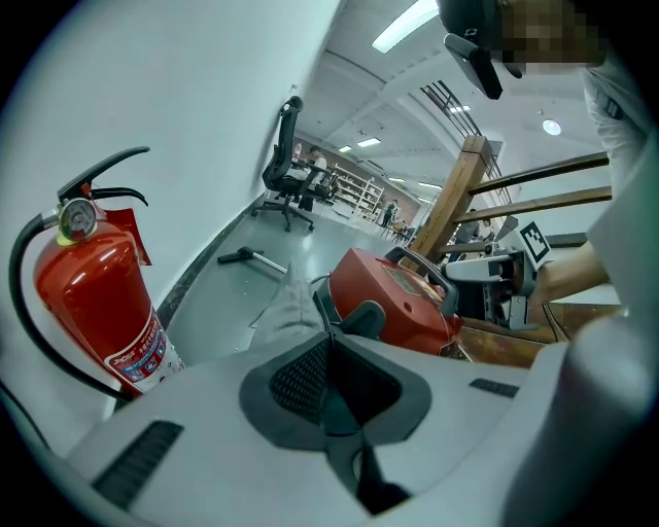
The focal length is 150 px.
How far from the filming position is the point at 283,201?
173.5 cm

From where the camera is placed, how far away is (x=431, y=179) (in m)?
4.403

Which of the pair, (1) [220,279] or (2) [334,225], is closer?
(1) [220,279]

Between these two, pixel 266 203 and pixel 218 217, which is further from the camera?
pixel 266 203

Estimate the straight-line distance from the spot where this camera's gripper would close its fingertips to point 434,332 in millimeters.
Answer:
109

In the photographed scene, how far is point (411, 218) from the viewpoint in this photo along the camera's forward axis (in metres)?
5.235

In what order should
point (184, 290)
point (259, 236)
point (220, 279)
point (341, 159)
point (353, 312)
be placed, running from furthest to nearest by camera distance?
point (341, 159) → point (259, 236) → point (220, 279) → point (184, 290) → point (353, 312)

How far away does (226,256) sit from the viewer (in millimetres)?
679

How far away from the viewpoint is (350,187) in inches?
194.85

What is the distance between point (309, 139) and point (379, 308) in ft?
22.014

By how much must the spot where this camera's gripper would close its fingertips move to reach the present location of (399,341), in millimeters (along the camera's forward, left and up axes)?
(27, -62, -28)

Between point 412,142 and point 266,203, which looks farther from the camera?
point 412,142

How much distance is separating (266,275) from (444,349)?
2.448 feet

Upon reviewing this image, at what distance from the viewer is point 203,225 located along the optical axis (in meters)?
0.527

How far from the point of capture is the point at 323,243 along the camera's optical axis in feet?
4.912

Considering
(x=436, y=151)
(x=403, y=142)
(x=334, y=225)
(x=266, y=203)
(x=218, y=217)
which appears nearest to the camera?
(x=218, y=217)

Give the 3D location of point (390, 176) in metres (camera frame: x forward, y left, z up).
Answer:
(4.923, -2.211, 2.961)

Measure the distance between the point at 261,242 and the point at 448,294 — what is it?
1.061 meters

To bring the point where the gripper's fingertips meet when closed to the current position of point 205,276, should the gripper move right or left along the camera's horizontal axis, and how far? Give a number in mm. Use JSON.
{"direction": "left", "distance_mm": 529}

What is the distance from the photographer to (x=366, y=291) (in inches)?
6.65

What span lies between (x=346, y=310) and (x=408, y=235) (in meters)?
5.295

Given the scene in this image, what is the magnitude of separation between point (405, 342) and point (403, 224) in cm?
546.0

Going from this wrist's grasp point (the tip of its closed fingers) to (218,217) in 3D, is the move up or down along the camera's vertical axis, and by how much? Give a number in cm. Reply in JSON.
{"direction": "up", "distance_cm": 26.6}

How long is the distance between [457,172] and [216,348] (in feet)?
4.779

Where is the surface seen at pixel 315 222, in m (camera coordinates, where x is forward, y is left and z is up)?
(2.057, 0.174, 0.498)

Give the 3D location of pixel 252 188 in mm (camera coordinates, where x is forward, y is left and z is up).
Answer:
(1281, 698, 655)

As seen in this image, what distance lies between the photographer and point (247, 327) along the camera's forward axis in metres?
0.471
